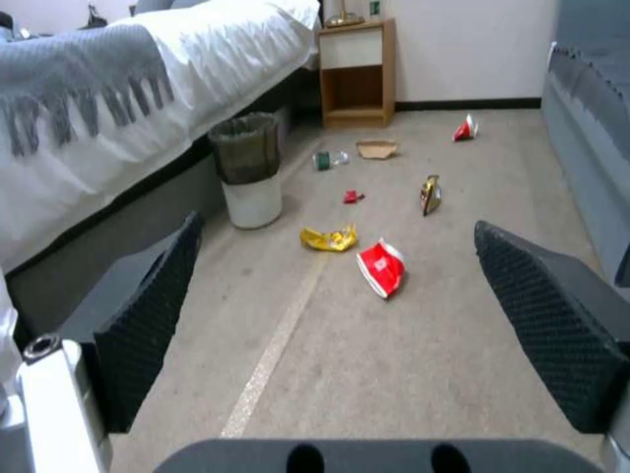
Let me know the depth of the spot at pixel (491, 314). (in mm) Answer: 721 mm.
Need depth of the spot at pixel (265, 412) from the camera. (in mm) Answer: 603 mm.
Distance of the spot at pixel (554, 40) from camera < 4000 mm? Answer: Yes.
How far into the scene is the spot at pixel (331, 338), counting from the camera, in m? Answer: 0.726 m.
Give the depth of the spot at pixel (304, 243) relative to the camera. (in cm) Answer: 103.6 cm.
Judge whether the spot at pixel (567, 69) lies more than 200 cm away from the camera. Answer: No.
